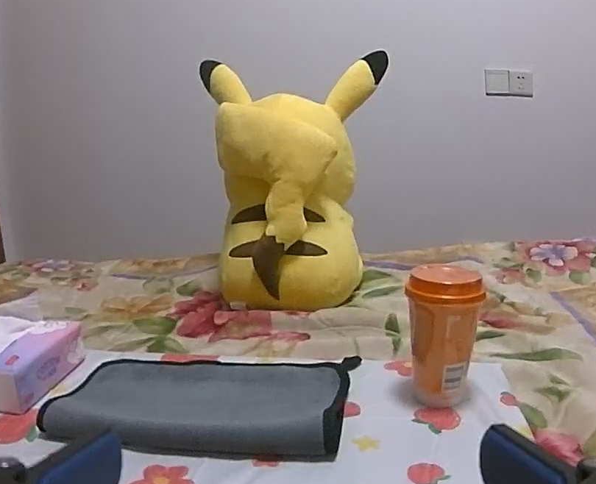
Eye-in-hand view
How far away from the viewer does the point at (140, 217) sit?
1.964 meters
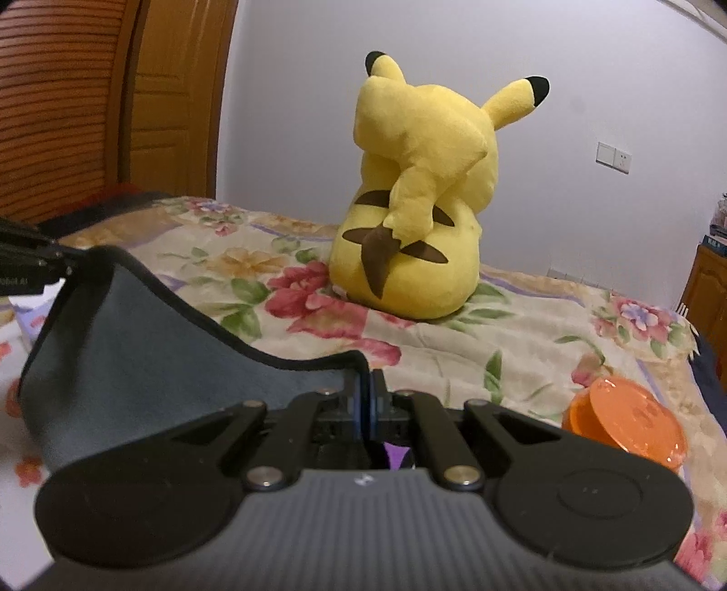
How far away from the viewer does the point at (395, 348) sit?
0.426 meters
